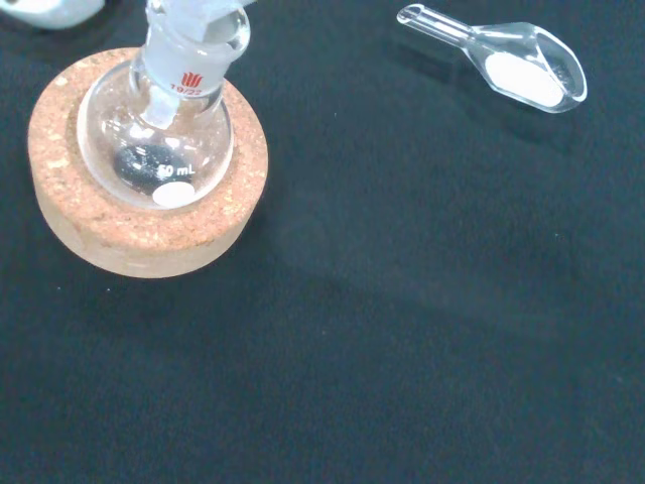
### Where along the depth axis is the flask at (157,151), counting from the camera in cm? Round it. Use a full sentence.
From where the picture was taken, the flask at (157,151) is about 19 centimeters away.

### For this image, determine the depth of point (346,295). (Unit: cm) Round it. Use a full sentence.
Point (346,295) sits 25 centimeters from the camera.

### I need to know: is the scoop at (518,66) over 50 centimeters from the camera? Reply YES or NO.
NO

### Find the depth of point (547,149). (Unit: cm) Round it. Use a full sentence.
The estimated depth of point (547,149) from the camera is 32 centimeters.

### What is the distance between the camera and point (412,394) in cm? Round it. Use a full sentence.
The range from the camera to point (412,394) is 24 centimeters.

